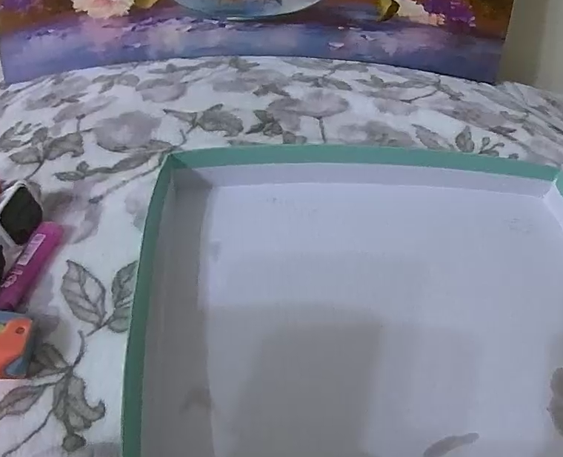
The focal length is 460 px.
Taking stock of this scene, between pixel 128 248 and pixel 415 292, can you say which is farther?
pixel 128 248

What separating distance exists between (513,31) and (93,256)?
22.29 inches

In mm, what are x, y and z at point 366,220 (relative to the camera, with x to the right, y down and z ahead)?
(54, -6, 293)

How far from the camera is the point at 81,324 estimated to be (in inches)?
9.24

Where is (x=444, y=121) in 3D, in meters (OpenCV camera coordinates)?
(0.141, -0.103, 0.388)

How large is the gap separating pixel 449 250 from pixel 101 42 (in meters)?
0.446

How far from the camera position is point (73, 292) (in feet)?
0.825

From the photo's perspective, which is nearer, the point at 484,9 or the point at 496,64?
the point at 484,9

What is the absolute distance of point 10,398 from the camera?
200 mm

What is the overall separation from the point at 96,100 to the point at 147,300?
293 millimetres

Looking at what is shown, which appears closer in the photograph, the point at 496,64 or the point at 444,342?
the point at 444,342

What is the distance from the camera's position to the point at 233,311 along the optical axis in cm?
23.8

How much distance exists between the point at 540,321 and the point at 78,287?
27.9 cm

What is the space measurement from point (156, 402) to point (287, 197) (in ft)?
0.525

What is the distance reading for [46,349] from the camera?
0.223 metres

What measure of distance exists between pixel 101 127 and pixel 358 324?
0.289 metres

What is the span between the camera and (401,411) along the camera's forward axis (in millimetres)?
197

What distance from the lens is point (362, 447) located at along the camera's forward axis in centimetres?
18.4

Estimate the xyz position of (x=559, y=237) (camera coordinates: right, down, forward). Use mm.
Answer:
(206, -7, 299)

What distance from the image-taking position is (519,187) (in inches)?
12.88

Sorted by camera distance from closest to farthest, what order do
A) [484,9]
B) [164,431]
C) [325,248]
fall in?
[164,431] < [325,248] < [484,9]

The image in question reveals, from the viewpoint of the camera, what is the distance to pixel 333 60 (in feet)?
1.615

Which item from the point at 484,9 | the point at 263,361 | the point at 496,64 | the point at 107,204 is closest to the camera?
the point at 263,361
